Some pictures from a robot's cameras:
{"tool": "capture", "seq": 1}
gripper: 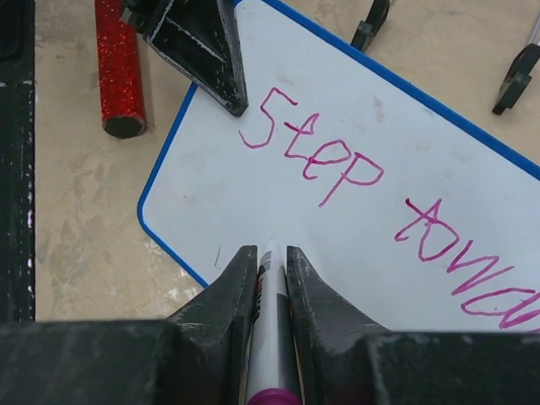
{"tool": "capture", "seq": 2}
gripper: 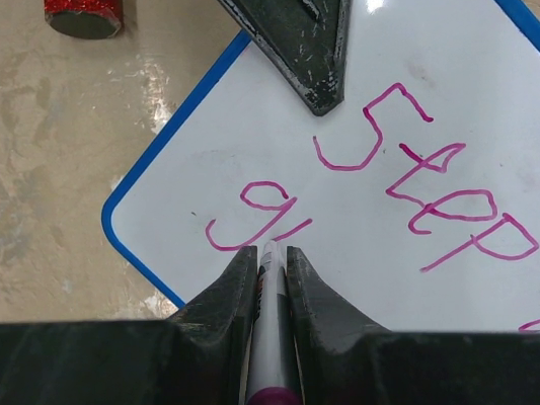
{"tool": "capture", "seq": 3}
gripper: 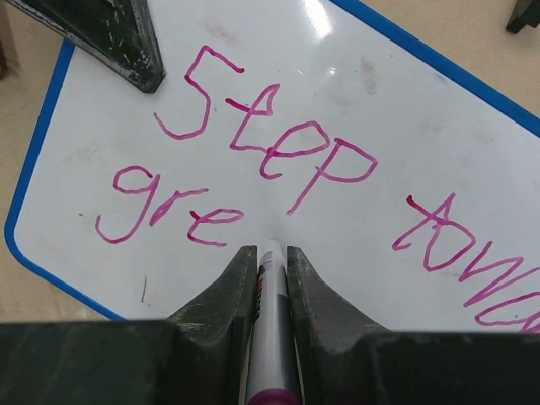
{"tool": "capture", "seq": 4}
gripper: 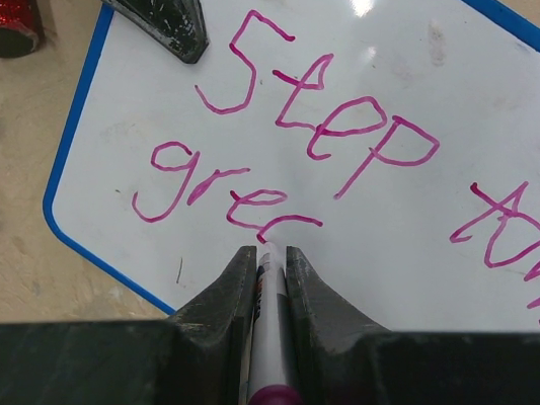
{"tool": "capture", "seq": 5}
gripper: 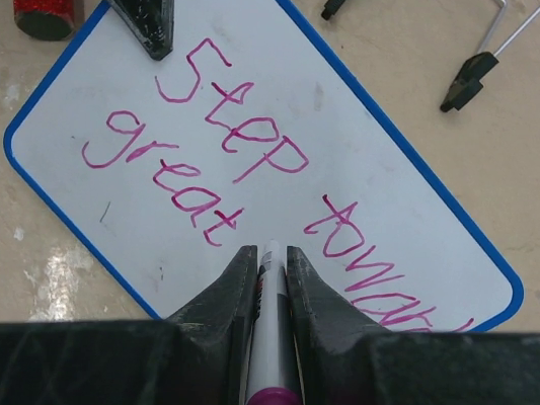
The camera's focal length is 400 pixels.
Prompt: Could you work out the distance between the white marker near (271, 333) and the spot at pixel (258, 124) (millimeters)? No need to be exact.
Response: 163 mm

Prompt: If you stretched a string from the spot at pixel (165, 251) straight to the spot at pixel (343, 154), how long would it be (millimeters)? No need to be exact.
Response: 138 mm

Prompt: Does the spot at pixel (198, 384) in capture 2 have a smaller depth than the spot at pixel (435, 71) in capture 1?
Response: Yep

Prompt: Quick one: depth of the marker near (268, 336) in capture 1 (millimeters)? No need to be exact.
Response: 97 mm

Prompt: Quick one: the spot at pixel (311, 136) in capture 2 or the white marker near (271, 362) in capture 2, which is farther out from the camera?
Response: The spot at pixel (311, 136) in capture 2

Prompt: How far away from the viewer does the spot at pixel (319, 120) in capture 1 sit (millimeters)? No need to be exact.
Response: 256 mm

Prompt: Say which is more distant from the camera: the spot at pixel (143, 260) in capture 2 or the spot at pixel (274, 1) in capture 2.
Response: The spot at pixel (143, 260) in capture 2

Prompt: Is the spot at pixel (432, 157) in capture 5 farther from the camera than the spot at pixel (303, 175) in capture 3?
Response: Yep

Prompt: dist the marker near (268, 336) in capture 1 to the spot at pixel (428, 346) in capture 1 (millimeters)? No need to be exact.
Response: 68 mm

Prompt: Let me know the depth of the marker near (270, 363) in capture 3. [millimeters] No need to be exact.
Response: 84 mm

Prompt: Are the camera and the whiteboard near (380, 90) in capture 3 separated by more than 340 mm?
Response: Nope

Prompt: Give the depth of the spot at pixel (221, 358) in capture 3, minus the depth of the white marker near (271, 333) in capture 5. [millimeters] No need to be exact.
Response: -39 mm

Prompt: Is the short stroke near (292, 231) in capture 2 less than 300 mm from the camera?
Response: Yep

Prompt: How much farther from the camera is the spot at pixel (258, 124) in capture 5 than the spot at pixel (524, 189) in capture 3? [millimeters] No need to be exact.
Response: 69 mm

